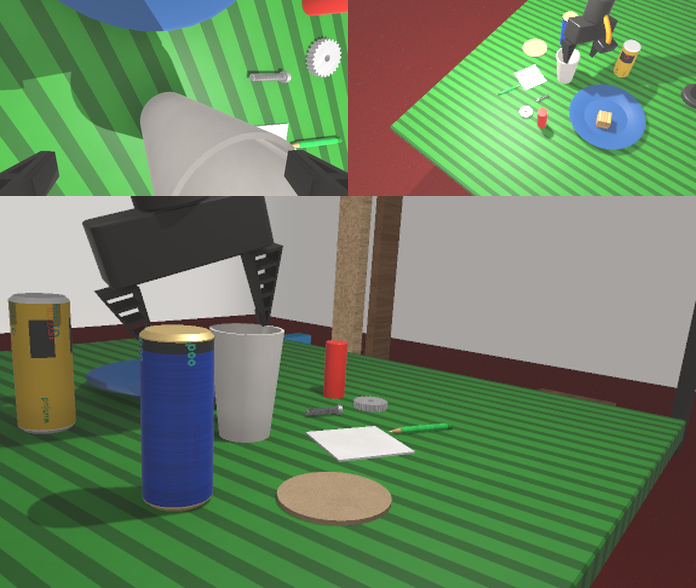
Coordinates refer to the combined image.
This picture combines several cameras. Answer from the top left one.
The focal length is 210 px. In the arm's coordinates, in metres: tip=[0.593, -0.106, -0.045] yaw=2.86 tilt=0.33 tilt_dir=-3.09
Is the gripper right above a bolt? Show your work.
Bolt: pixel (269, 77)
Going straight down, the gripper lands at: (163, 151)
Error right in the image ≈ 0.137 m
Error up in the image ≈ 0.015 m
Image right, in the arm's axes = (cos(yaw), sin(yaw)) = (cos(2.86), sin(2.86)) = (-0.961, 0.278)
Image up, in the arm's axes = (-sin(yaw), cos(yaw)) = (-0.278, -0.961)
Move = error right × image right + error up × image up = 0.137 × (-0.961, 0.278) + 0.015 × (-0.278, -0.961) = (-0.136, 0.024) m
Target = tip + move = (0.593, -0.106) + (-0.136, 0.024) = (0.457, -0.082) m
Distance to move = √((-0.136)² + 0.024²) = 0.138 m
Lined up (within 0.02 m)? 0.138 ≥ 0.02, so no
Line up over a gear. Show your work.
Gear: pixel (323, 57)
Going straight down, the gripper lands at: (163, 151)
Error right in the image ≈ 0.212 m
Error up in the image ≈ 0.031 m
Image right, in the arm's axes = (cos(yaw), sin(yaw)) = (cos(2.86), sin(2.86)) = (-0.961, 0.278)
Image up, in the arm's axes = (-sin(yaw), cos(yaw)) = (-0.278, -0.961)
Move = error right × image right + error up × image up = 0.212 × (-0.961, 0.278) + 0.031 × (-0.278, -0.961) = (-0.212, 0.029) m
Target = tip + move = (0.593, -0.106) + (-0.212, 0.029) = (0.381, -0.077) m
Distance to move = √((-0.212)² + 0.029²) = 0.214 m
Lined up before moving (within 0.02 m)? 0.214 ≥ 0.02, so no
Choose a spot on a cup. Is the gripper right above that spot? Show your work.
Cup: pixel (223, 174)
Going straight down, the gripper lands at: (163, 151)
Error right in the image ≈ 0.050 m
Error up in the image ≈ -0.040 m
Image right, in the arm's axes = (cos(yaw), sin(yaw)) = (cos(2.86), sin(2.86)) = (-0.961, 0.278)
Image up, in the arm's axes = (-sin(yaw), cos(yaw)) = (-0.278, -0.961)
Move = error right × image right + error up × image up = 0.050 × (-0.961, 0.278) + (-0.040) × (-0.278, -0.961) = (-0.037, 0.052) m
Target = tip + move = (0.593, -0.106) + (-0.037, 0.052) = (0.556, -0.054) m
Distance to move = √((-0.037)² + 0.052²) = 0.064 m
Lined up (within 0.02 m)? 0.064 ≥ 0.02, so no
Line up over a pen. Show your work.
Pen: pixel (317, 142)
Going straight down, the gripper lands at: (163, 151)
Error right in the image ≈ 0.219 m
Error up in the image ≈ -0.073 m (measured parallel to the ground, though from here the point appears above the landing spot)
Image right, in the arm's axes = (cos(yaw), sin(yaw)) = (cos(2.86), sin(2.86)) = (-0.961, 0.278)
Image up, in the arm's axes = (-sin(yaw), cos(yaw)) = (-0.278, -0.961)
Move = error right × image right + error up × image up = 0.219 × (-0.961, 0.278) + (-0.073) × (-0.278, -0.961) = (-0.190, 0.131) m
Target = tip + move = (0.593, -0.106) + (-0.190, 0.131) = (0.403, 0.025) m
Distance to move = √((-0.190)² + 0.131²) = 0.231 m
Lined up before moving (within 0.02 m)? 0.231 ≥ 0.02, so no
